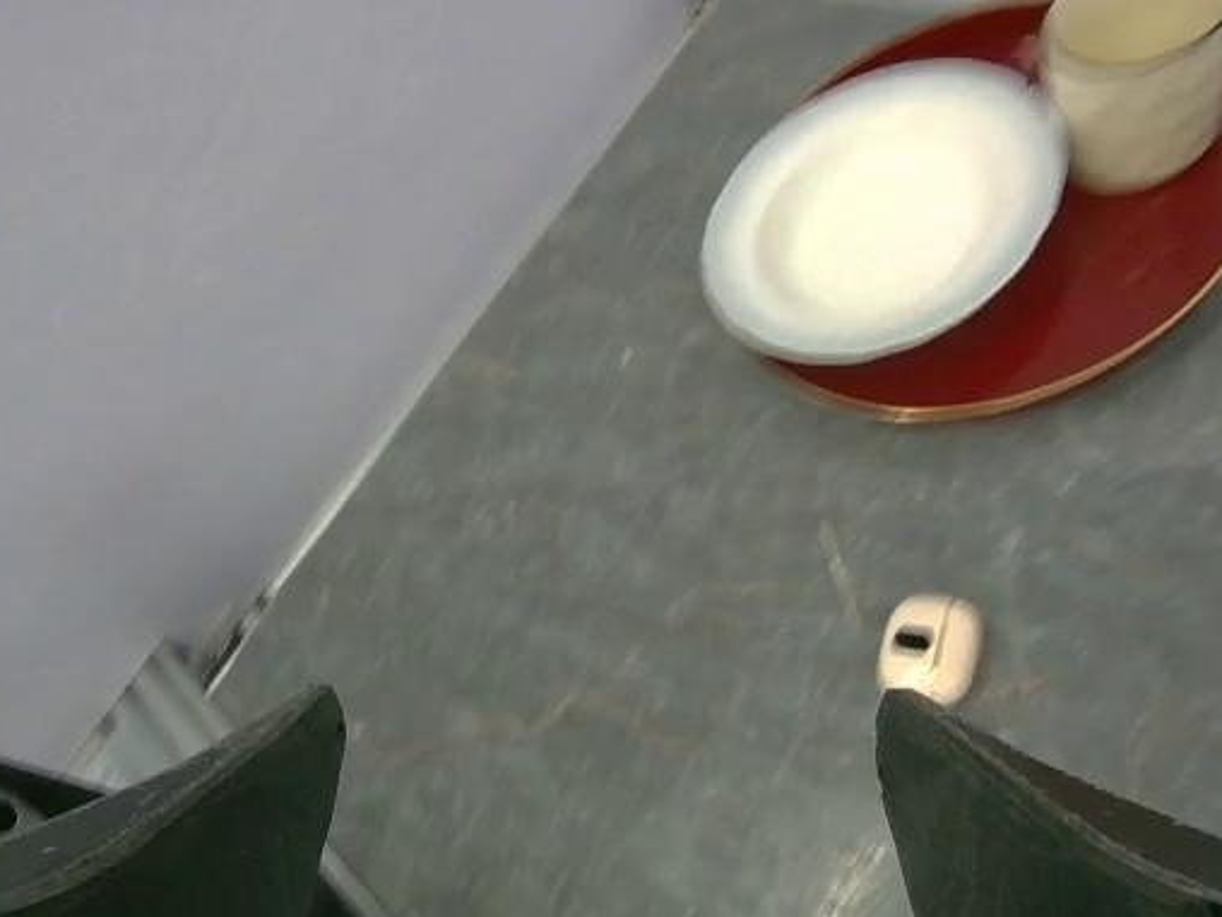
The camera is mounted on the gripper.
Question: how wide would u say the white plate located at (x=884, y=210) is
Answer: 8.3 in

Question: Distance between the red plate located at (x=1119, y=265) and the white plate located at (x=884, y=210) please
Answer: 5.5 in

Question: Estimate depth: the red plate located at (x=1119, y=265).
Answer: 19.8 in

